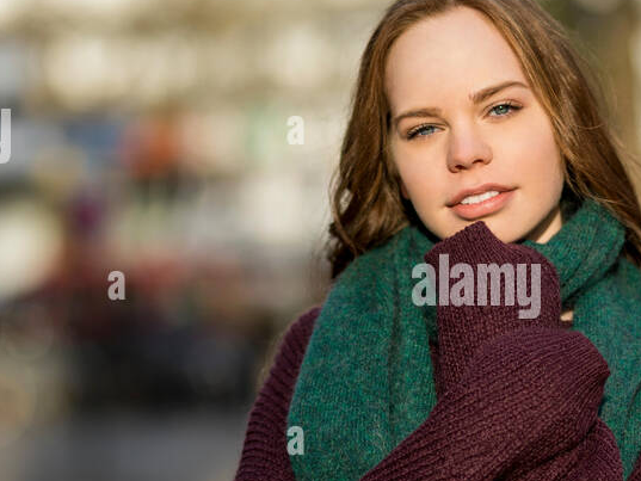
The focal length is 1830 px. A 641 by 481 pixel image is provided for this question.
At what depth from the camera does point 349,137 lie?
260 centimetres

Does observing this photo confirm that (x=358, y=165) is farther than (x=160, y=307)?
No

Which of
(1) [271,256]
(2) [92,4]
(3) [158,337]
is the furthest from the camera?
(1) [271,256]

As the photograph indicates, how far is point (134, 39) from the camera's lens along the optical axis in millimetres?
30820

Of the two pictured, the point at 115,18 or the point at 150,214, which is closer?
the point at 115,18

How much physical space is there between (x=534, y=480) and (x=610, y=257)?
0.41 m

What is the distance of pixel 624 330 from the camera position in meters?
2.41

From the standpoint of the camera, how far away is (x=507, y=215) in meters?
2.41

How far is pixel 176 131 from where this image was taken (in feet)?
118

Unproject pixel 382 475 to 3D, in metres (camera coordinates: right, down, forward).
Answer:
(0.07, 0.28, 2.19)

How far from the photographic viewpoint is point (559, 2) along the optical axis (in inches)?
613

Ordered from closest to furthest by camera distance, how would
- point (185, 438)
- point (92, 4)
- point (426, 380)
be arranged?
1. point (426, 380)
2. point (185, 438)
3. point (92, 4)

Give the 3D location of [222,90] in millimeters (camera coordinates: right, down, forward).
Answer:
(-1771, -2737, 33884)

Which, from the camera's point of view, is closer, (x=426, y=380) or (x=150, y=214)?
(x=426, y=380)

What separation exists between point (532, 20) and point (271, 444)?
663 mm

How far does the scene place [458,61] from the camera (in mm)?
2395

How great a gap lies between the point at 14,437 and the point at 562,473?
73.7ft

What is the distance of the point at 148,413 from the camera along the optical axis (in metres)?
28.5

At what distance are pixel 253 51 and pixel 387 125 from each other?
3197cm

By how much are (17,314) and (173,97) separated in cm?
568

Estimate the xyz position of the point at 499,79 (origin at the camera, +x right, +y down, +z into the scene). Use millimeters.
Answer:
(234, -211, 2397)

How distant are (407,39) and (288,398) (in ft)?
1.68

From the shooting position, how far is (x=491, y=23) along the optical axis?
2.42 metres
